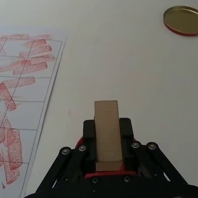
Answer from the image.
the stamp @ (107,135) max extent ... 0.05m
